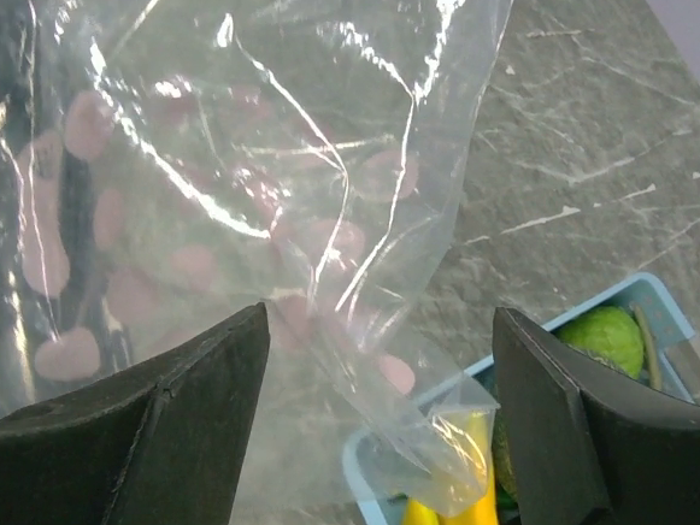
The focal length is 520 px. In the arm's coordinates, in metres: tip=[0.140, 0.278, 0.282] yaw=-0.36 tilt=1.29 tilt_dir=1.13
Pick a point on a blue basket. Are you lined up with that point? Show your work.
Blue basket: at (641, 290)
Going straight down, the gripper lands at: (300, 417)
Gap right in the picture ≈ 0.267 m
Gap up in the picture ≈ 0.100 m
Picture right, in the arm's axes = (cos(yaw), sin(yaw)) = (cos(-0.36), sin(-0.36)) = (0.936, -0.352)
Picture up, in the arm's axes = (-sin(yaw), cos(yaw)) = (0.352, 0.936)
Move = gap right * picture right + gap up * picture up = 0.267 * (0.936, -0.352) + 0.100 * (0.352, 0.936) = (0.285, 0.000) m
Goal = tip + move = (0.140, 0.278) + (0.285, 0.000) = (0.425, 0.278) m
Length of the move = sqrt(0.285^2 + 0.000^2) = 0.285 m
Lined up (within 0.02 m)? 0.285 >= 0.02, so no
